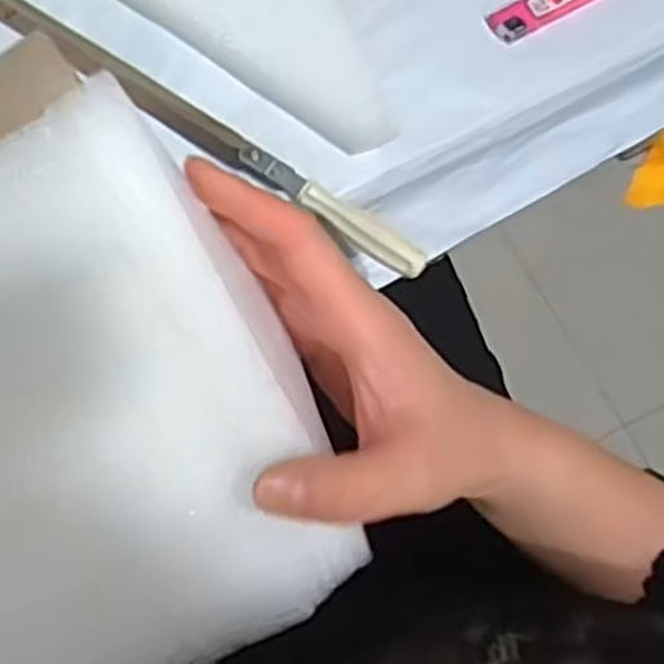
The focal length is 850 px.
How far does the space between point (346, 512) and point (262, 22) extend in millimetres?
319

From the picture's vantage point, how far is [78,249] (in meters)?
0.264

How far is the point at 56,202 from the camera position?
10.23 inches

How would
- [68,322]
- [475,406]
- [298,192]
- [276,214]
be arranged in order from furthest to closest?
[298,192], [475,406], [276,214], [68,322]

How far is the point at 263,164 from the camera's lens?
48.5 centimetres

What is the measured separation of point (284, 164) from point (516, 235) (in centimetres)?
81.2

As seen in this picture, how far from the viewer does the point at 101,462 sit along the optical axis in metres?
0.281

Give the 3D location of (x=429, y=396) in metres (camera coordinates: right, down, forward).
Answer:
(0.033, 0.021, 0.319)

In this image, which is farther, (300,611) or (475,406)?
(475,406)

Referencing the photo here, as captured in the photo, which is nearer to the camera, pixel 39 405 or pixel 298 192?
pixel 39 405

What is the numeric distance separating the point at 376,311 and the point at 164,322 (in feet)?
0.261

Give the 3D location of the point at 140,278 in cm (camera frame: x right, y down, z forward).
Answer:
(-6.2, -1.7, 26.9)

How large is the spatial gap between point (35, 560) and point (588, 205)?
1.130m

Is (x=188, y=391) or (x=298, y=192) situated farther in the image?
(x=298, y=192)

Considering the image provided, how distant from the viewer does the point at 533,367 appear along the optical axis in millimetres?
1230

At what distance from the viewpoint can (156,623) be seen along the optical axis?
0.967ft

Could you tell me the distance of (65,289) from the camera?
0.873 ft

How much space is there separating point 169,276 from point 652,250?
45.26 inches

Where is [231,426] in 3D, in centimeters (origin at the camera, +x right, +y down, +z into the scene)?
(-3.4, 3.0, 28.4)

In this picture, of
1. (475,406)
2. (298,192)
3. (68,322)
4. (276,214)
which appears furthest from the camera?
(298,192)

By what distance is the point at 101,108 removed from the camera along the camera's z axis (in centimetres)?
25.6

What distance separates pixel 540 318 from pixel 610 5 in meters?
0.730

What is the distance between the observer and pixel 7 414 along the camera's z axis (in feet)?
0.889
